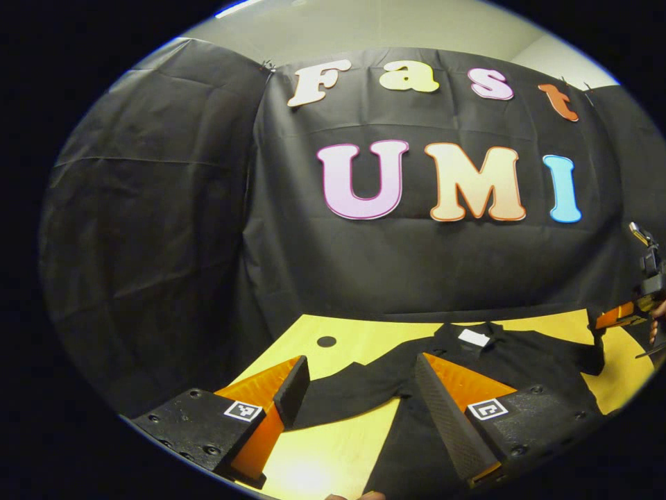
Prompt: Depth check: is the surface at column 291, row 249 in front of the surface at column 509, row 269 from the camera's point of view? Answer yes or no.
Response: no

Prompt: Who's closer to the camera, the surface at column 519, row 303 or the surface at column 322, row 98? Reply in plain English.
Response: Should be the surface at column 519, row 303.

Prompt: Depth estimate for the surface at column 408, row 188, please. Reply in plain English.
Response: I'd say 25.0 in.

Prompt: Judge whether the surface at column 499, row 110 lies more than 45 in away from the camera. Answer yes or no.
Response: no

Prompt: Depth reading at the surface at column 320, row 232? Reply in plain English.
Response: The depth is 29.7 in.

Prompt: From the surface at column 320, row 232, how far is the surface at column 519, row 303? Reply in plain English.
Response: They're about 31.2 in apart.

